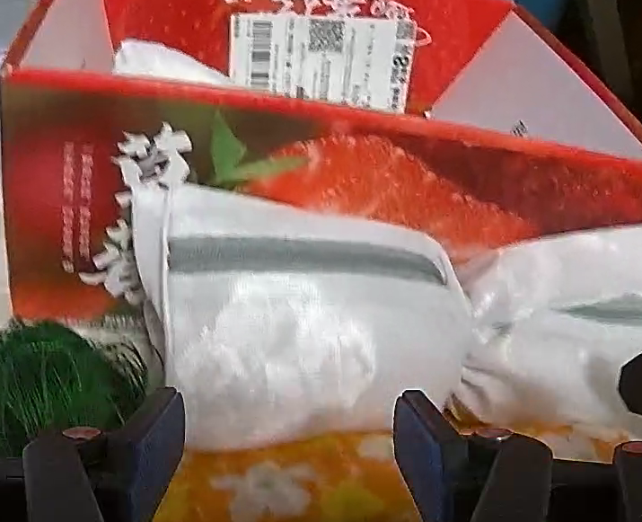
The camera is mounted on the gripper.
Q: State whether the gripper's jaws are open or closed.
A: Open
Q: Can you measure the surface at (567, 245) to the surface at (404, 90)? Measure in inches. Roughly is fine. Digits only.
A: 9
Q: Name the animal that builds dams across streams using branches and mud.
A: The beaver builds dams out of branches and mud.
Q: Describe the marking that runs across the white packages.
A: A grey stripe
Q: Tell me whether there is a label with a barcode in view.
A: Yes, there is.
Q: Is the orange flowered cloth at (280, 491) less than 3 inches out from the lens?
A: no
